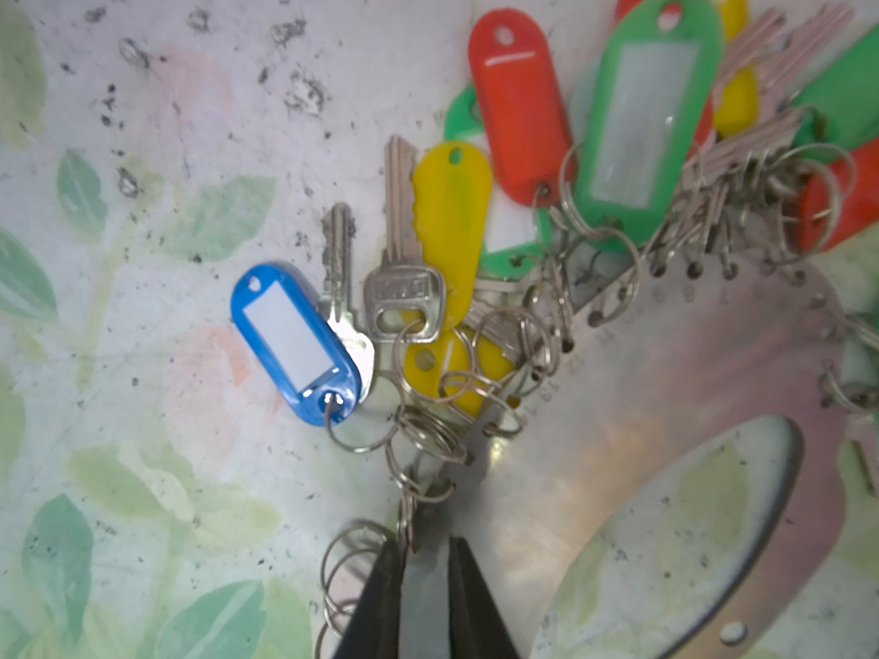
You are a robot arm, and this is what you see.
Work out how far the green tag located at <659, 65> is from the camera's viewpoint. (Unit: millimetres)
Its depth is about 78 millimetres.
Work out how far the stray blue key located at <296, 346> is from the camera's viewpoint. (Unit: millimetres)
Its depth is about 107 millimetres.
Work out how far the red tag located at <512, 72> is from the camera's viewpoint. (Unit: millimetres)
Its depth is about 96 millimetres.
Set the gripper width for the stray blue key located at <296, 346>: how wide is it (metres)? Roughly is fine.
Close to 0.02 metres.
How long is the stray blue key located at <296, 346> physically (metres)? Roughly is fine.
I make the stray blue key located at <296, 346> about 0.05 metres.
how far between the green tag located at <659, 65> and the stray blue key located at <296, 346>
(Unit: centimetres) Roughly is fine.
They're about 11 centimetres apart.
